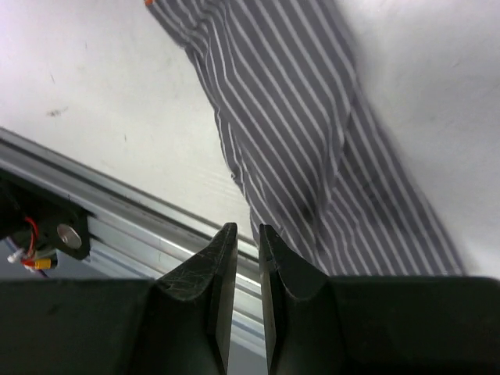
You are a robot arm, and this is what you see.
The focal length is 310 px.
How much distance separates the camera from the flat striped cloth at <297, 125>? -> Estimated at 17.5cm.
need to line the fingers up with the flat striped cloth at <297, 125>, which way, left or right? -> My answer: right.
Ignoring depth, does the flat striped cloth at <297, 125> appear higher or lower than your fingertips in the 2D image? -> The flat striped cloth at <297, 125> is higher in the 2D image.
